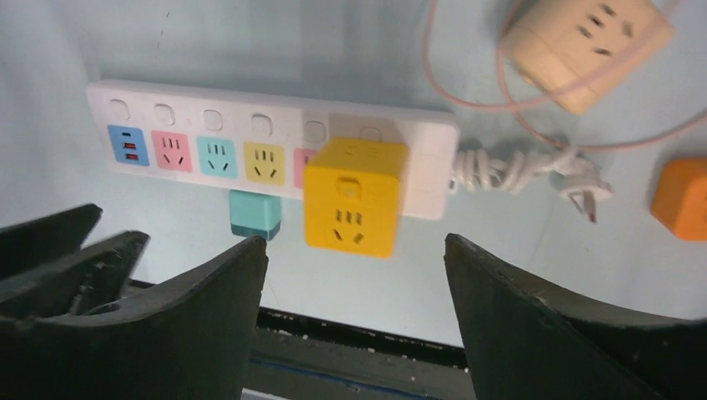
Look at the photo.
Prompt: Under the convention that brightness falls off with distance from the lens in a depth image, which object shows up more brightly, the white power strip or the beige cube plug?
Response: The beige cube plug.

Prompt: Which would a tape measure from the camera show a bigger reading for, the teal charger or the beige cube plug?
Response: The teal charger.

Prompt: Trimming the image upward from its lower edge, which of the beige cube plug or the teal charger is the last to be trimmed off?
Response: The beige cube plug.

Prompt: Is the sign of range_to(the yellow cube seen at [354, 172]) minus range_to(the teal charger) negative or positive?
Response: Negative.

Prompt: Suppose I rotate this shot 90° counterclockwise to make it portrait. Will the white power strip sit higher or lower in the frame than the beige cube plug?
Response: Lower.

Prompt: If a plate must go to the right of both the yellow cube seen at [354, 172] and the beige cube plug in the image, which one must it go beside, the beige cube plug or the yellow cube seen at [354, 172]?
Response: The beige cube plug.

